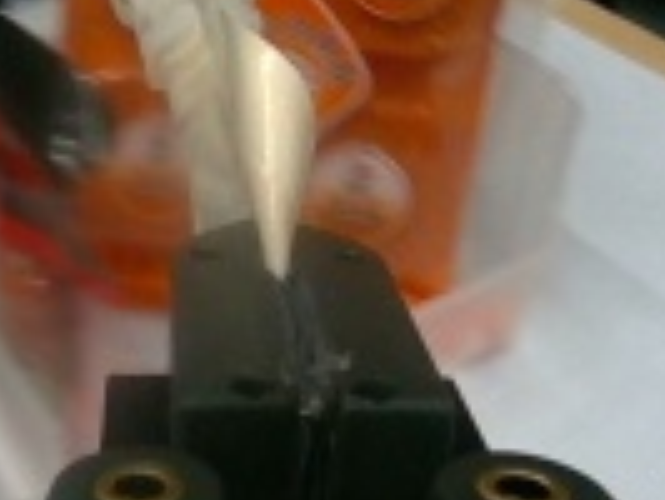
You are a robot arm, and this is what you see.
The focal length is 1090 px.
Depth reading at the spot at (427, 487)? roughly 7.6 centimeters
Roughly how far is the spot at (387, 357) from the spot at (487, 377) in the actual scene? roughly 30.9 centimeters
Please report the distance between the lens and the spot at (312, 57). roughly 35.6 centimeters
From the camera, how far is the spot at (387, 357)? roughly 8.3 centimeters
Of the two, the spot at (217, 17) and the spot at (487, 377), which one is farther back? the spot at (487, 377)
